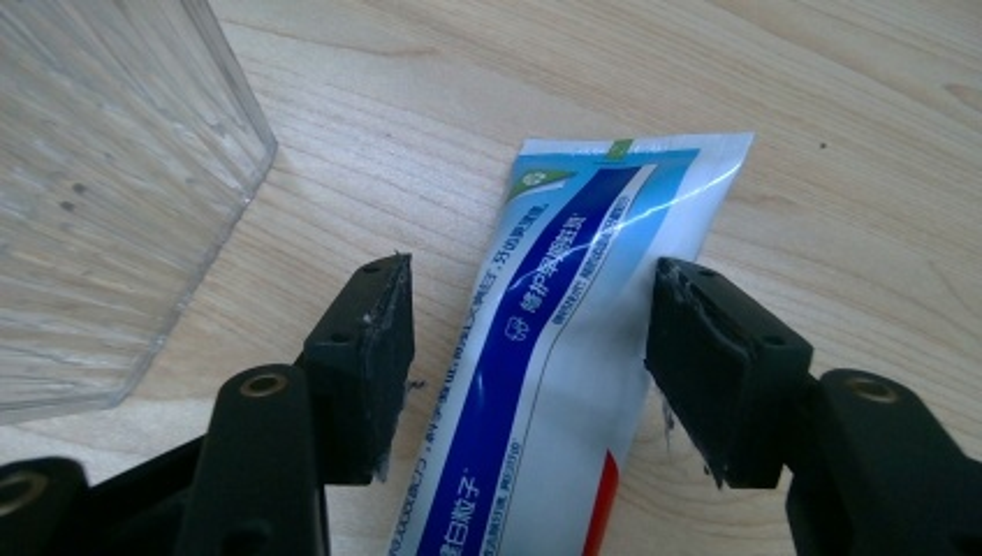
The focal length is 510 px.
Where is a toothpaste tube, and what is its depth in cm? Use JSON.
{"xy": [612, 202], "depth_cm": 10.3}
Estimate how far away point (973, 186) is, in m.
0.155
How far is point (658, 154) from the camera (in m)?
0.109
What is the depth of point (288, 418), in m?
0.060
